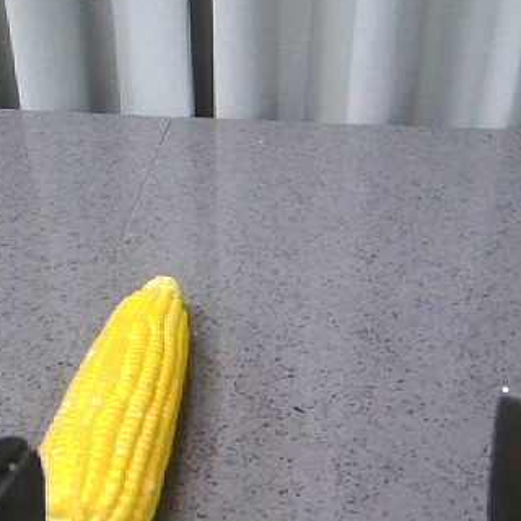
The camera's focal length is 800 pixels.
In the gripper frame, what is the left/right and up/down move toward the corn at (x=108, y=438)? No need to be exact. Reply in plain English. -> The gripper should go 2 inches to the left and 4 inches down.
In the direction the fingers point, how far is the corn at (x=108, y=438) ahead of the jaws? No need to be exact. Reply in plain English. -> That'd be 7 inches.
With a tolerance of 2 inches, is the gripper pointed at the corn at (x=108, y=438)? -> No.
